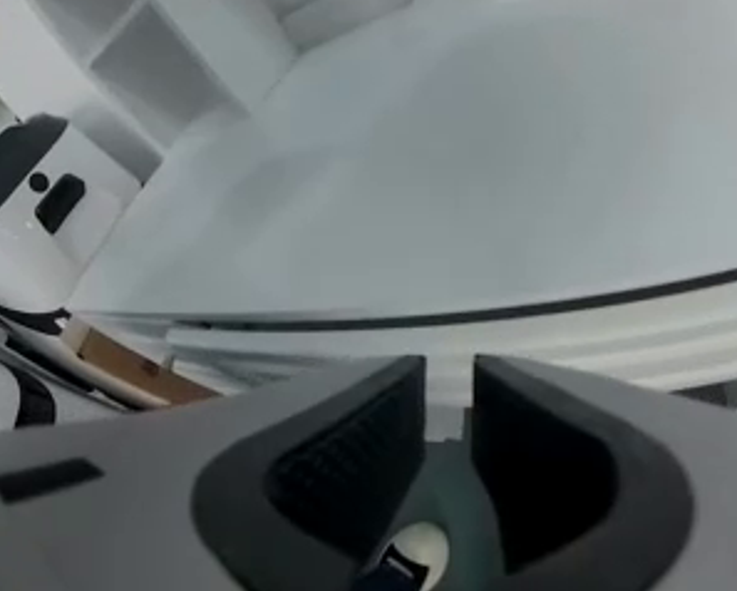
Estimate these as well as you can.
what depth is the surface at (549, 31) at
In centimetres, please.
27.0 cm.

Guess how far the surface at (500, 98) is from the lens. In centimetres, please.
26.4 cm.

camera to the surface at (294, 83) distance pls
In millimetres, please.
569 mm.

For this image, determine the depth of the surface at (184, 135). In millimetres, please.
744 mm.

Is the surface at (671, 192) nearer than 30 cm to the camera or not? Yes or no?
Yes.

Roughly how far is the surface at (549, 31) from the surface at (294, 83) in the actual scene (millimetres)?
441 mm.

